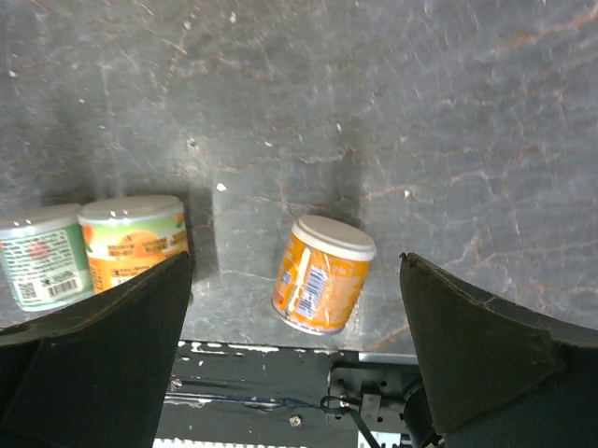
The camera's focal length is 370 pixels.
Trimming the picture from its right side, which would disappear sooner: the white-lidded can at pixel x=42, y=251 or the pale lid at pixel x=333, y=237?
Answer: the pale lid
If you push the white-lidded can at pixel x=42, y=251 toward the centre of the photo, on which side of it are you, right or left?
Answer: left
